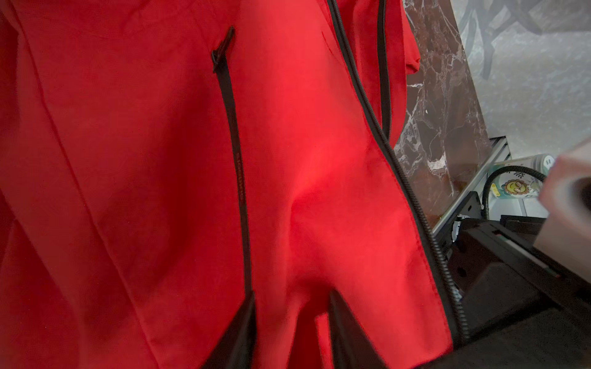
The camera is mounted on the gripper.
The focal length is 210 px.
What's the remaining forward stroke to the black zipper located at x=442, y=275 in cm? 0.8
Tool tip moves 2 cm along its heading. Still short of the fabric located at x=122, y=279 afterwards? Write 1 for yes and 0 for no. 1
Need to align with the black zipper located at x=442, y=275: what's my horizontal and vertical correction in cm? right 7.1; up 0.7
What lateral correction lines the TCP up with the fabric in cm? left 10.6
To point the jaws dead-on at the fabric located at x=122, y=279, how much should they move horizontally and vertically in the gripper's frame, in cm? left 10.6; down 2.0
